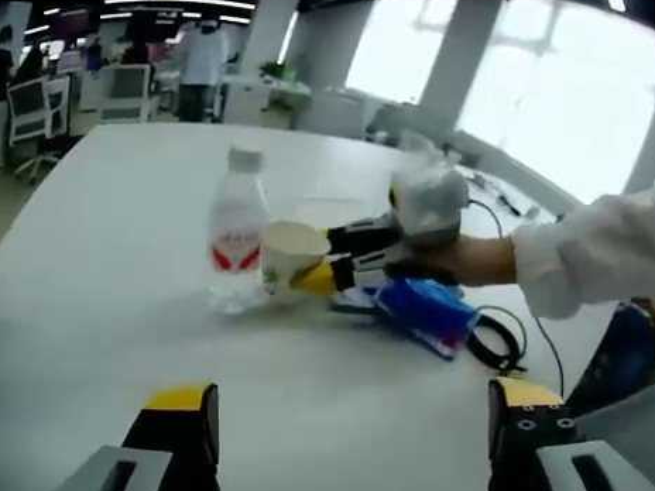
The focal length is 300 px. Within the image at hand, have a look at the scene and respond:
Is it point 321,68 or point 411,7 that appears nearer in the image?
point 411,7

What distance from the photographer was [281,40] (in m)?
4.687

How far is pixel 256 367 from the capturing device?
263 millimetres

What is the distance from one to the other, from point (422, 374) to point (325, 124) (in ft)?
6.892

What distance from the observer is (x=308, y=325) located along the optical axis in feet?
1.074

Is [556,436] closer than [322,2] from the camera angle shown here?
Yes

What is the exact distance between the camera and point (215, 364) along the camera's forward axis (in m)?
0.252

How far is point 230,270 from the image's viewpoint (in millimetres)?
273

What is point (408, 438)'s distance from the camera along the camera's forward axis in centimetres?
23.1

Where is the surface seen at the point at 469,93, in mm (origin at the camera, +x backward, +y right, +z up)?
(-2540, 1427, 1582)

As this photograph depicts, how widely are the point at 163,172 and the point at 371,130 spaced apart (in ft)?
8.702

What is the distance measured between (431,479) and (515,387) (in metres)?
0.191

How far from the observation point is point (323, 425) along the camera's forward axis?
228 mm

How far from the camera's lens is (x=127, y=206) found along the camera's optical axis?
421mm

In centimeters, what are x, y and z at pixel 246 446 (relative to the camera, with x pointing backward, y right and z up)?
(-19.4, -6.8, -16.0)

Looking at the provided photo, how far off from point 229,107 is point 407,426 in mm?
3208

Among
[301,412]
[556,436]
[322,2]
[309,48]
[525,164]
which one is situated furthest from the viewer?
[309,48]

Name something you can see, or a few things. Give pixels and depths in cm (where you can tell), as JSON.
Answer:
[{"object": "white table", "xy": [146, 319], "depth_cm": 26.6}, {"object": "black cable", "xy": [497, 337]}, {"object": "crumpled white bag", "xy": [431, 194], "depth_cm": 26.7}, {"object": "blue packet", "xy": [428, 311], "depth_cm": 35.2}]
